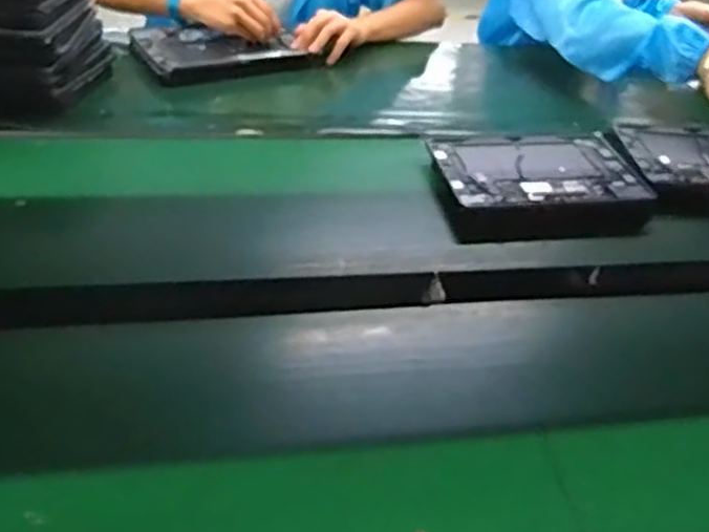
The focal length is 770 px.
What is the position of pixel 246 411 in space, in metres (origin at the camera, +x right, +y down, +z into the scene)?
(-0.099, 0.134, 0.747)

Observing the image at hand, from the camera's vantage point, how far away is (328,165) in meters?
0.984

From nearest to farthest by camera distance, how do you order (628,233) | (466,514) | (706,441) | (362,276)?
(466,514), (706,441), (362,276), (628,233)

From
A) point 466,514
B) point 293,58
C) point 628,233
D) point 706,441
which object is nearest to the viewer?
point 466,514

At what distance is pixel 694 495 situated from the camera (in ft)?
2.006

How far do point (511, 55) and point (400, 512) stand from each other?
1.029 metres

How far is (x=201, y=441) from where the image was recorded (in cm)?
74.7

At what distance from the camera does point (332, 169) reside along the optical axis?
3.210 feet

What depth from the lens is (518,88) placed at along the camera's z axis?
1.305 m

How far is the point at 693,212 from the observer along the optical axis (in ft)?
3.064

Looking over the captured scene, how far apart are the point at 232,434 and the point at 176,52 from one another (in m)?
0.670

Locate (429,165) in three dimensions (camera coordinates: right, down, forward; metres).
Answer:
(0.097, -0.130, 0.963)

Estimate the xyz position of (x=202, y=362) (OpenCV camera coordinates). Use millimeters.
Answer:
(-143, 90, 760)

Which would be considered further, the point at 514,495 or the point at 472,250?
the point at 472,250

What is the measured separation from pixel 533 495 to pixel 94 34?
2.840 feet

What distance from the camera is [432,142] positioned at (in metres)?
0.996

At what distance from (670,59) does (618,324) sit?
19.22 inches

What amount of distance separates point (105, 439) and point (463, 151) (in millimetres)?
536

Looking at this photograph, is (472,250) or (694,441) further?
(472,250)

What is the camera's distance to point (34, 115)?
3.231ft

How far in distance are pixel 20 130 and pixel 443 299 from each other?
586 millimetres

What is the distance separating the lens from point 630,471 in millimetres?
628

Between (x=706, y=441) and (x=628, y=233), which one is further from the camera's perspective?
(x=628, y=233)
